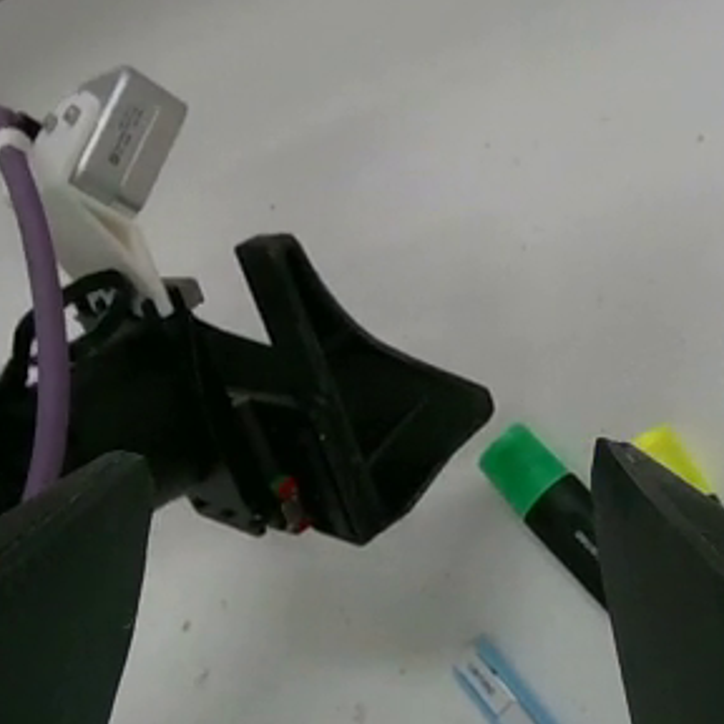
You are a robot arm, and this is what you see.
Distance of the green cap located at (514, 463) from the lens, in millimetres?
395 millimetres
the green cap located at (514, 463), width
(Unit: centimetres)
2.9 centimetres
